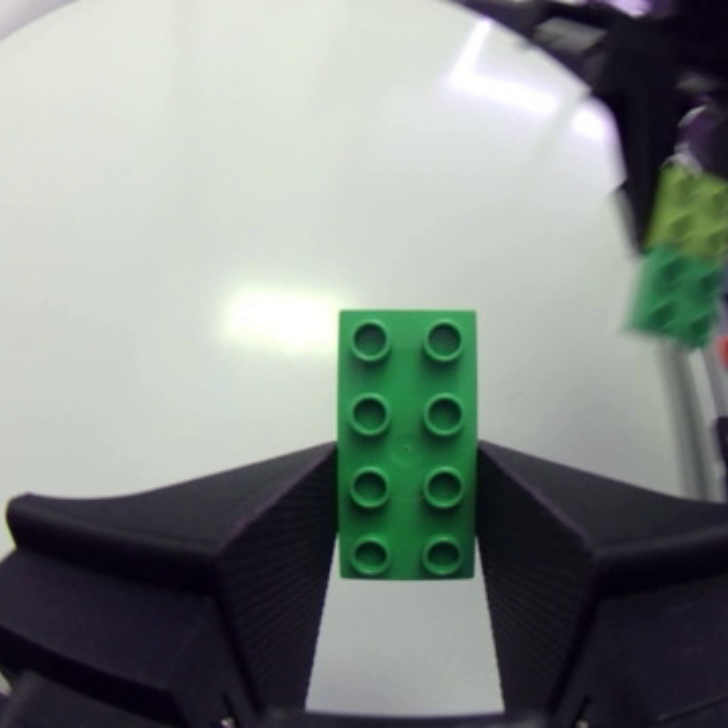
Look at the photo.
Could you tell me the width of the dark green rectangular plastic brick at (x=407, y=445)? 3.1cm
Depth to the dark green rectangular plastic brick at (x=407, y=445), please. 9.8cm
